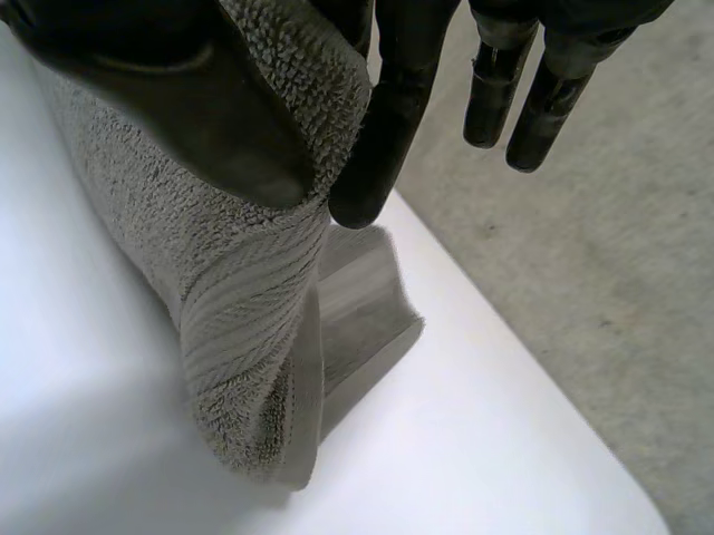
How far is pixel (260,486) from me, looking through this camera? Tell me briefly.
The camera sees pixel (260,486) at a depth of 0.210 m.

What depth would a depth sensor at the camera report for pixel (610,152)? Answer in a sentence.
The distance between the camera and pixel (610,152) comes out to 0.576 m.

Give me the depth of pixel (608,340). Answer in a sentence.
The distance between the camera and pixel (608,340) comes out to 0.591 m.

